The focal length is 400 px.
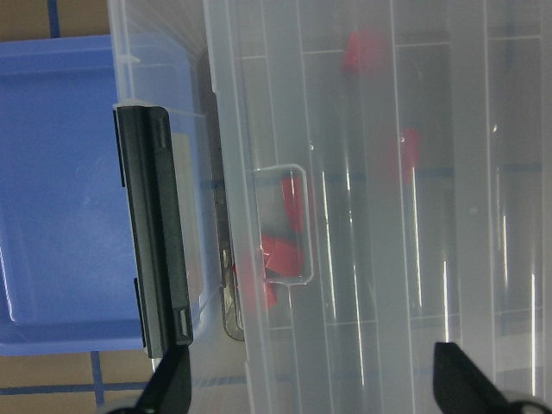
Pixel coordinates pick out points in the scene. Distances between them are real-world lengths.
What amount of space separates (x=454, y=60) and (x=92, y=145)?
39.4 centimetres

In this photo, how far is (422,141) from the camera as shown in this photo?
1.410 ft

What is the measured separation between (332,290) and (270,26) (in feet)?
0.956

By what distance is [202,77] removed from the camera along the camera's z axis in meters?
0.421

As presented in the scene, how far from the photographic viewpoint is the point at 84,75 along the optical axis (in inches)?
16.59

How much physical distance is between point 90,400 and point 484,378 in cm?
48.7

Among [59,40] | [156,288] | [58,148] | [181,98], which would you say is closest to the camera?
[156,288]

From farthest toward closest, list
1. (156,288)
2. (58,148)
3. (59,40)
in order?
(58,148) → (59,40) → (156,288)

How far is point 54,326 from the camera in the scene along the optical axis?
45.5 cm

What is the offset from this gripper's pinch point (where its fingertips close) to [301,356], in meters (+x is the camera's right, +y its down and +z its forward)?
(0.014, 0.114, 0.303)

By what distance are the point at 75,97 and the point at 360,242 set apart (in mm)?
345

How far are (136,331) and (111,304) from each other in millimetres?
44

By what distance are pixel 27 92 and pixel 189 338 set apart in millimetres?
325

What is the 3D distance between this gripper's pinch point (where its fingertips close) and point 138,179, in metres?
0.167

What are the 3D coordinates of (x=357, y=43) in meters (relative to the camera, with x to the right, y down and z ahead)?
(0.082, -0.171, 0.415)

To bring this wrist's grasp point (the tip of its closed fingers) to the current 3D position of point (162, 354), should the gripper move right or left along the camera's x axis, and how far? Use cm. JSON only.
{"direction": "left", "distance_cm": 9.4}

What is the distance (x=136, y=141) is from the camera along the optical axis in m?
0.262

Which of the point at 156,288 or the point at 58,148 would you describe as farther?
the point at 58,148

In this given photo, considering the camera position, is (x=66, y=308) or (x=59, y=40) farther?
(x=66, y=308)

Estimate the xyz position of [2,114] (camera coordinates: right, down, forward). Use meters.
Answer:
(-0.295, -0.101, 0.426)

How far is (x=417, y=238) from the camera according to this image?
0.446 metres

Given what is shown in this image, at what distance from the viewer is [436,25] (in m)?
0.414

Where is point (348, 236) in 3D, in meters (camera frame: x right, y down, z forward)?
(0.077, 0.031, 0.445)

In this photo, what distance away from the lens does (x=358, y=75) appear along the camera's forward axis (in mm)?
420

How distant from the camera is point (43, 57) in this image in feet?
1.331

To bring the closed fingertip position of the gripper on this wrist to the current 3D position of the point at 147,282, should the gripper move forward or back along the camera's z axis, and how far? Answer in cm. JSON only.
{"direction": "forward", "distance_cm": 11.5}
